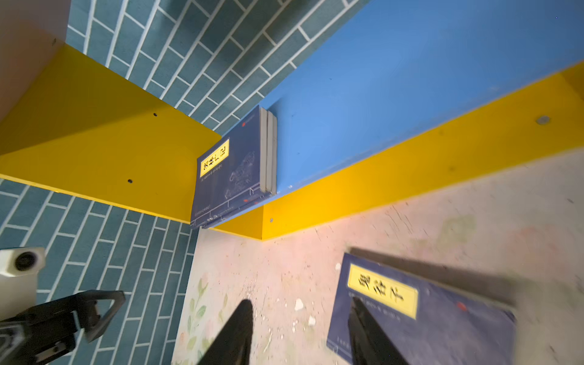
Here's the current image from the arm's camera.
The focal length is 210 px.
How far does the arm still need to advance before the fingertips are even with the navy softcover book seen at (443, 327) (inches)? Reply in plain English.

Approximately 2.7 inches.

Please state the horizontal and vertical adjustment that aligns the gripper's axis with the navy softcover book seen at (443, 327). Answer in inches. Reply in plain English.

Move 6.1 inches to the right and 5.1 inches down.

